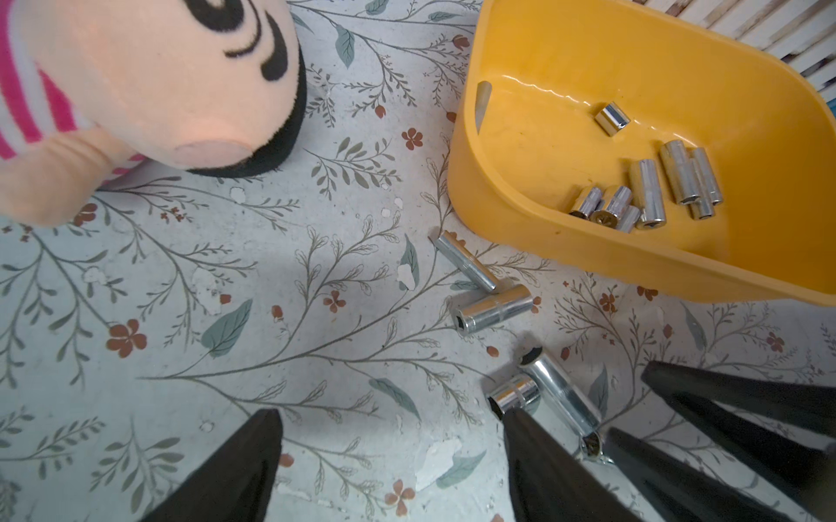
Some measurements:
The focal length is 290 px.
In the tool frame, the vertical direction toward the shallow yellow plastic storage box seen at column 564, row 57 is up.
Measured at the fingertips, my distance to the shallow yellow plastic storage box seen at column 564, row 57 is 0.260 m.
